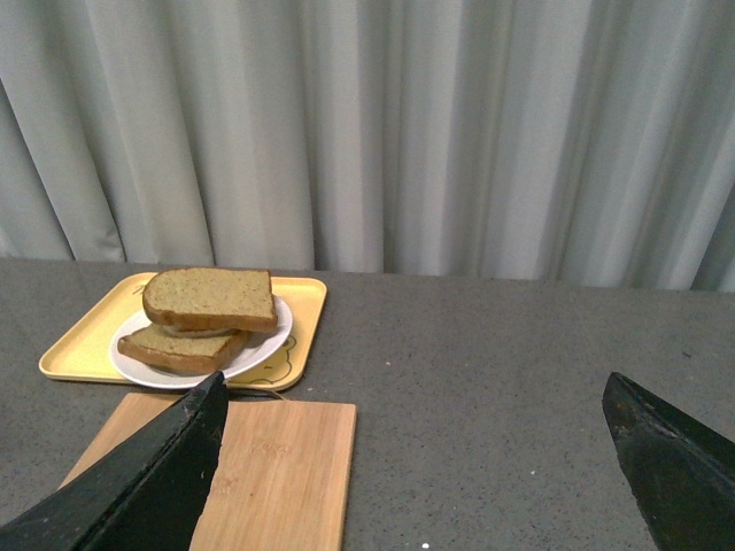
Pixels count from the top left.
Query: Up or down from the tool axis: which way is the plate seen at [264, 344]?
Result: You'd move down.
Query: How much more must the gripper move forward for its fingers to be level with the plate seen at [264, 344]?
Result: It's 33.1 cm.
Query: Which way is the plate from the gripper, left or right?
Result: Left, no doubt.
